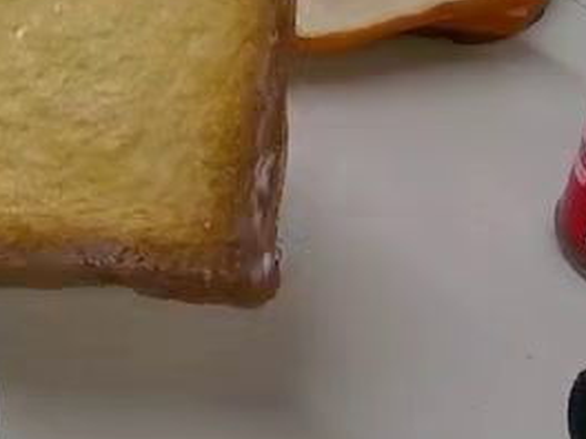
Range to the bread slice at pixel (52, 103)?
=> 22.5 cm.
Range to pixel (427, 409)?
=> 27.0 cm.
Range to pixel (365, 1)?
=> 39.2 cm.
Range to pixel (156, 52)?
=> 22.8 cm.
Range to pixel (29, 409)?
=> 26.2 cm.
